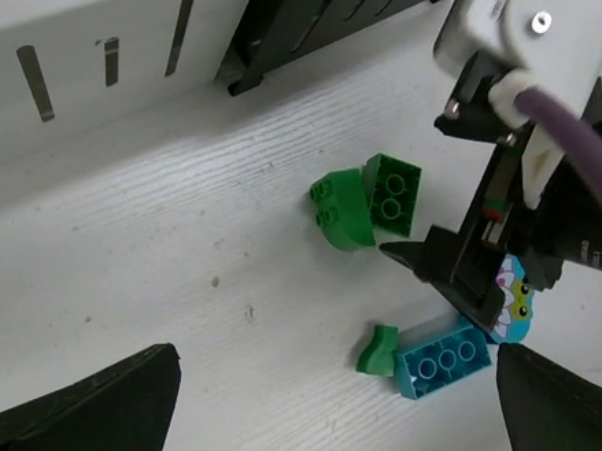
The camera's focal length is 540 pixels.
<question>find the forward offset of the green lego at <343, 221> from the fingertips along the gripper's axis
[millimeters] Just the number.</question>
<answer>150</answer>
